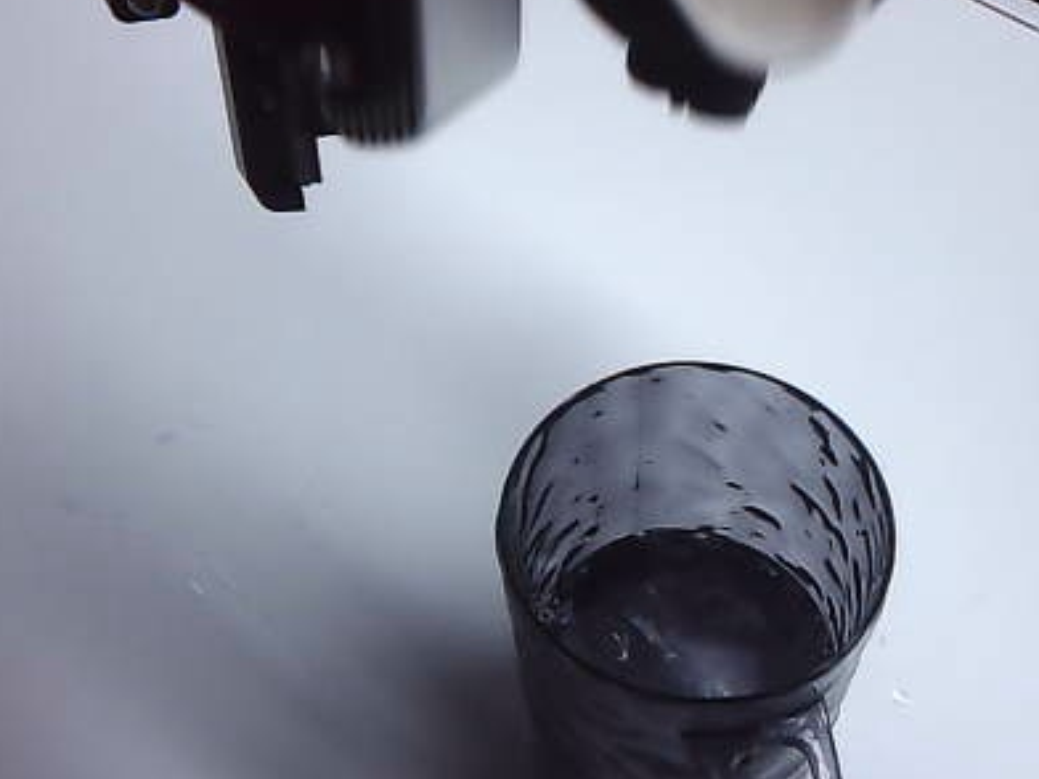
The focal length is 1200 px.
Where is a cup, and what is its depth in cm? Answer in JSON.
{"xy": [698, 520], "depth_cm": 29.7}
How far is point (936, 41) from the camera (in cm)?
48.1
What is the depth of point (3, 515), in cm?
34.1
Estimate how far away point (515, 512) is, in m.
0.238
